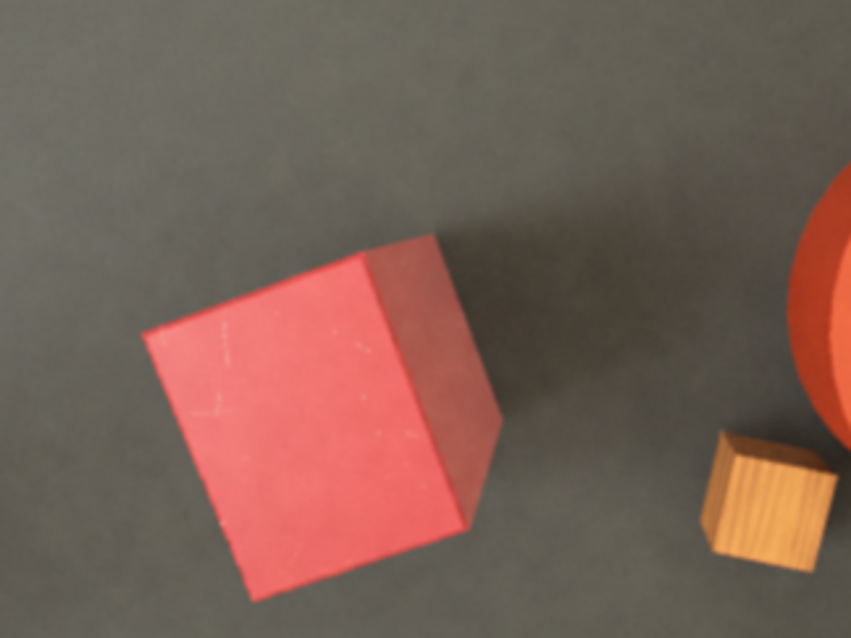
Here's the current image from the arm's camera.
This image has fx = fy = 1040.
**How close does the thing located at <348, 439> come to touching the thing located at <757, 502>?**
61 mm

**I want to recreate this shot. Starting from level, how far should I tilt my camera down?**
80°

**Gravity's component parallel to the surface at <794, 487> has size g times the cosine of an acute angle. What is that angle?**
90°

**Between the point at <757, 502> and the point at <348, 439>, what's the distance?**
121 mm

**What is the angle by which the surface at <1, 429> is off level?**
0°

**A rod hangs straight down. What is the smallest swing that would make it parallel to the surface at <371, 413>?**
90°

